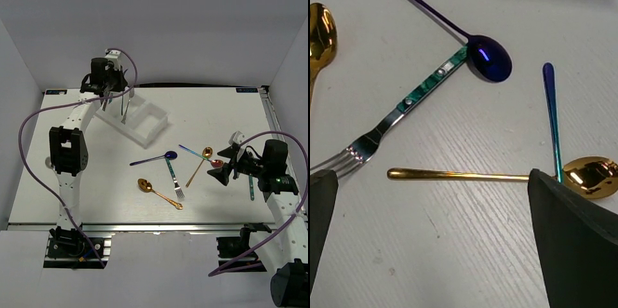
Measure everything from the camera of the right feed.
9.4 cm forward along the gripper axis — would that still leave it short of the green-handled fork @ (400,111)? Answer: yep
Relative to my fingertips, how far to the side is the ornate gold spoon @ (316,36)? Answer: The left/right gap between the gripper fingers and the ornate gold spoon @ (316,36) measures 12.7 cm to the left.
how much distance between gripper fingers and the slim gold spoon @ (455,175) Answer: Straight-line range from the fingertips to the slim gold spoon @ (455,175): 19.0 cm.
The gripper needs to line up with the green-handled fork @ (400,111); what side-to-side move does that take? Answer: The left-right offset of the green-handled fork @ (400,111) with respect to the end effector is 4.0 cm to the left.
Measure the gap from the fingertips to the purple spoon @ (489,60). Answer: From the fingertips, the distance to the purple spoon @ (489,60) comes to 24.9 cm.
